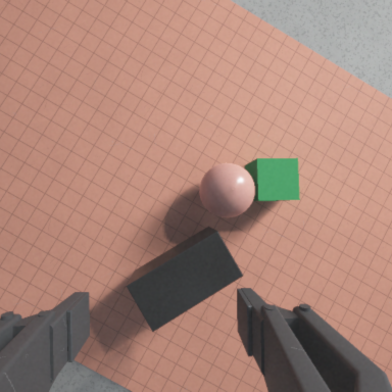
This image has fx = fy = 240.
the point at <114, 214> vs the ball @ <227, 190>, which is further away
The point at <114, 214>

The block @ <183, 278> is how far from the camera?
16.5 cm

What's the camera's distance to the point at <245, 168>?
21.4 cm

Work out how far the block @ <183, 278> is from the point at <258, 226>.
8.7 cm

